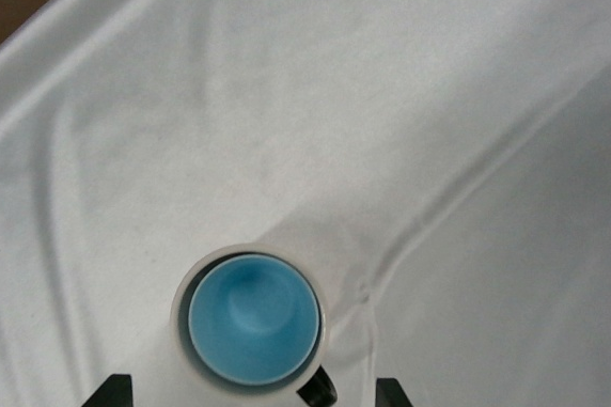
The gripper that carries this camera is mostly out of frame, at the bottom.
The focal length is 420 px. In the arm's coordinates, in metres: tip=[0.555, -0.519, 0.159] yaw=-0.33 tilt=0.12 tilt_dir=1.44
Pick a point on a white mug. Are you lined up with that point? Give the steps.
White mug: pixel (182, 313)
Where the gripper would land: (267, 349)
Error right in the picture ≈ -0.050 m
Error up in the picture ≈ 0.023 m
Picture right, in the arm's axes = (cos(yaw), sin(yaw)) = (cos(-0.33), sin(-0.33)) = (0.946, -0.324)
Picture up, in the arm's axes = (-sin(yaw), cos(yaw)) = (0.324, 0.946)
Move = error right · picture right + error up · picture up = -0.050 · (0.946, -0.324) + 0.023 · (0.324, 0.946) = (-0.040, 0.038) m
New position = tip + move = (0.555, -0.519) + (-0.040, 0.038) = (0.515, -0.481) m
Length of the move = √((-0.040)² + 0.038²) = 0.055 m
Lined up (within 0.02 m)? 0.055 ≥ 0.02, so no
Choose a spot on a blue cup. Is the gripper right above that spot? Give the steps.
Blue cup: pixel (253, 319)
Where the gripper would land: (267, 349)
Error right in the picture ≈ -0.009 m
Error up in the picture ≈ 0.016 m
Picture right, in the arm's axes = (cos(yaw), sin(yaw)) = (cos(-0.33), sin(-0.33)) = (0.946, -0.324)
Picture up, in the arm's axes = (-sin(yaw), cos(yaw)) = (0.324, 0.946)
Move = error right · picture right + error up · picture up = -0.009 · (0.946, -0.324) + 0.016 · (0.324, 0.946) = (-0.003, 0.018) m
New position = tip + move = (0.555, -0.519) + (-0.003, 0.018) = (0.552, -0.501) m
Length of the move = √((-0.003)² + 0.018²) = 0.018 m
Lined up (within 0.02 m)? 0.018 < 0.02, so yes
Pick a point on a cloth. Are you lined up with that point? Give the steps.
Cloth: pixel (417, 108)
Where the gripper would land: (267, 349)
Error right in the picture ≈ 0.116 m
Error up in the picture ≈ 0.170 m
Picture right, in the arm's axes = (cos(yaw), sin(yaw)) = (cos(-0.33), sin(-0.33)) = (0.946, -0.324)
Picture up, in the arm's axes = (-sin(yaw), cos(yaw)) = (0.324, 0.946)
Move = error right · picture right + error up · picture up = 0.116 · (0.946, -0.324) + 0.170 · (0.324, 0.946) = (0.165, 0.123) m
New position = tip + move = (0.555, -0.519) + (0.165, 0.123) = (0.720, -0.396) m
Length of the move = √(0.165² + 0.123²) = 0.206 m
Lined up (within 0.02 m)? 0.206 ≥ 0.02, so no
